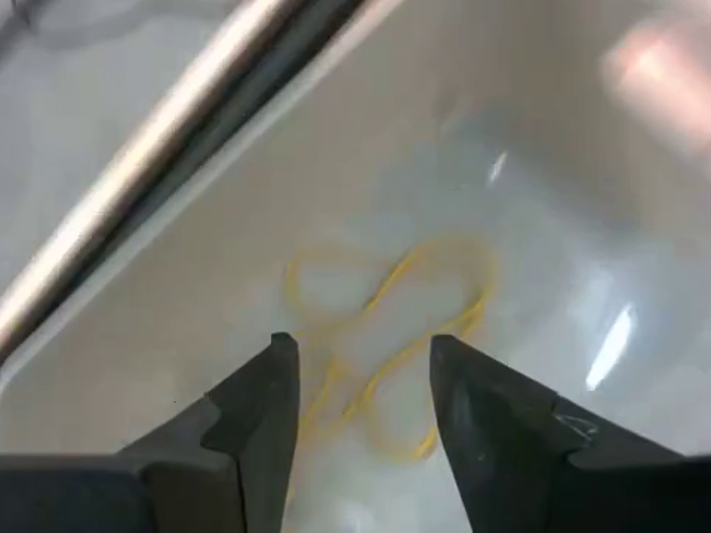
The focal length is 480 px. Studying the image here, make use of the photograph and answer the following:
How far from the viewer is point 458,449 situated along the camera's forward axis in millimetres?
91

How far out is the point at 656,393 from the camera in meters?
0.174

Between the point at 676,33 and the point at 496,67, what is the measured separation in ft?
0.208

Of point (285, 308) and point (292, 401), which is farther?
point (285, 308)

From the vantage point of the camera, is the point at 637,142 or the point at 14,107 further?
the point at 14,107

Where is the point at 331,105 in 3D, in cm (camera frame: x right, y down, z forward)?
(-0.7, -4.1, 12.4)

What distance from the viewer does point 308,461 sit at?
18.3 centimetres

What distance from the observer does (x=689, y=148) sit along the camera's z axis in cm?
17.9

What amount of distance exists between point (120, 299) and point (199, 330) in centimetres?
6.0

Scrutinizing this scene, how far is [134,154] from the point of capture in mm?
191

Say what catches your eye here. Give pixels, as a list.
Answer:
- yellow rubber band (391, 344)

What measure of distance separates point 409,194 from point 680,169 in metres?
0.096

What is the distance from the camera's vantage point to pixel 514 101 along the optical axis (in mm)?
187

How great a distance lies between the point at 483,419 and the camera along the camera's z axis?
3.14 inches

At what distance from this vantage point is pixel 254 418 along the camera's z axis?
2.61 inches

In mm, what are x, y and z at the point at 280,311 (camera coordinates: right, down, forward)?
(-30, 18, 188)

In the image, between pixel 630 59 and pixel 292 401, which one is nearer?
pixel 292 401

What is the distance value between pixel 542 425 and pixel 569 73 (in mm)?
162
